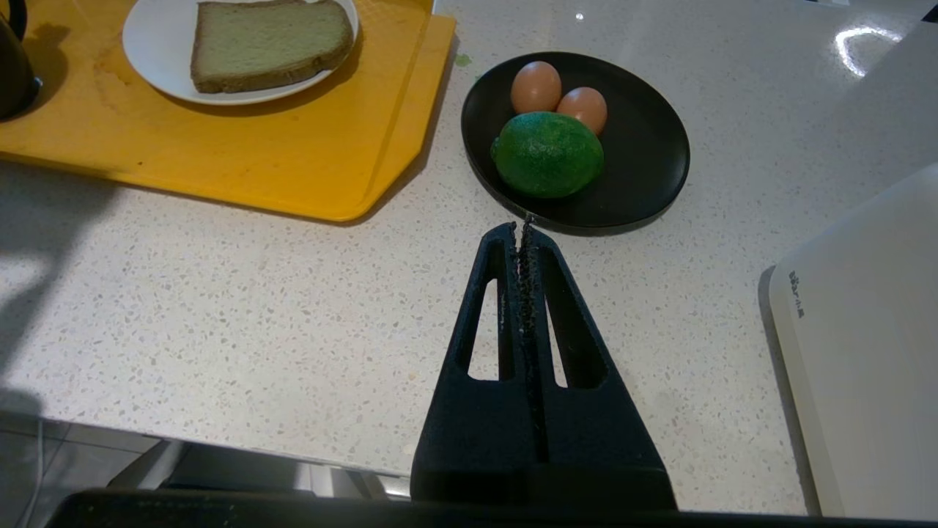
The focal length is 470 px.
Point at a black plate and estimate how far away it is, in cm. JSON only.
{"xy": [633, 191], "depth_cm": 39.7}
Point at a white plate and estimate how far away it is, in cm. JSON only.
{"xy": [167, 67], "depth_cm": 40.4}
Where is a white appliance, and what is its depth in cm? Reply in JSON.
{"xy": [854, 283], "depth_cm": 27.8}
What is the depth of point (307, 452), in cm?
29.0
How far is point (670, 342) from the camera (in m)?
0.348
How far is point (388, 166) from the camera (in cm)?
36.6
